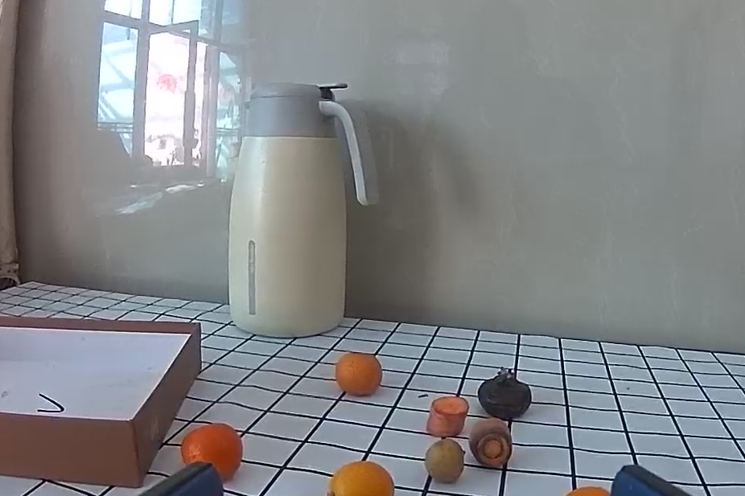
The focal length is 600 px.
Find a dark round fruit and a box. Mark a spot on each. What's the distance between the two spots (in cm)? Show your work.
Dark round fruit: at (503, 396), depth ~ 47.1 cm
Box: at (60, 399), depth ~ 43.9 cm
Difference in the image plane ~ 36.9 cm
Depth difference = 47.1 - 43.9 = 3.2 cm
Total distance = sqrt(difference in the image plane**2 + depth difference**2) = sqrt(36.9**2 + 3.2**2) = 37.0 cm
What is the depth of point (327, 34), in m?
0.688
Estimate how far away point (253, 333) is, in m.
0.647
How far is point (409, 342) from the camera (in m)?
0.655
